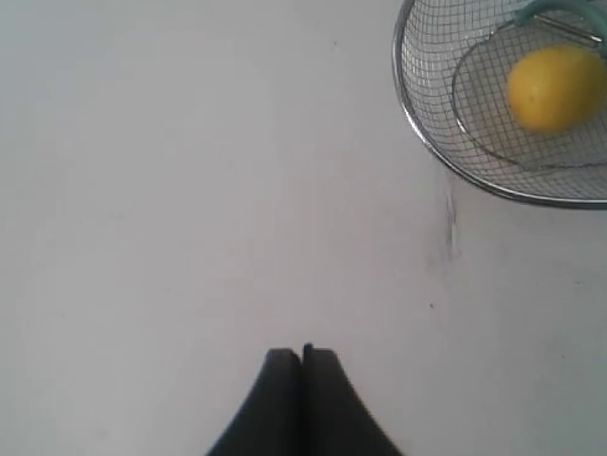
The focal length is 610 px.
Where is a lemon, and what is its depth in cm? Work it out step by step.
Pixel: (557, 87)
Endpoints: (557, 45), (557, 131)
Apparent size = 131 − 45 = 86 px
Real size ≈ 5.5 cm
Distance from the camera = focal length × real size / apparent size = 610 × 5.5 / 86 = 39.0 cm
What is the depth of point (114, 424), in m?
0.403
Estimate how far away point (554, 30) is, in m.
0.453
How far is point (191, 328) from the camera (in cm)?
41.8
